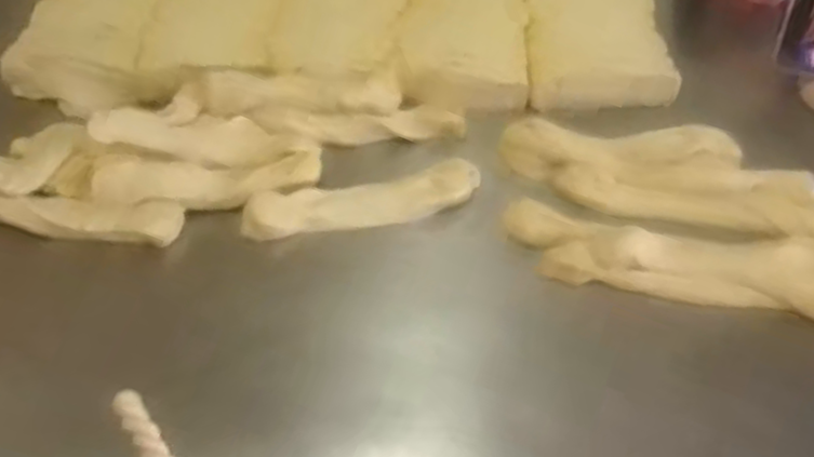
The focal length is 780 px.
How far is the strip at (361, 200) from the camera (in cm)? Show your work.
Edge pixels: (241, 225), (480, 182)
Actual size ≈ 17.4 cm
Size in pixels = √((480 - 241)² + (225 - 182)²) = 243 px
Distance = focal length · actual size / size in pixels = 780 · 17.4 / 243 = 55.9 cm
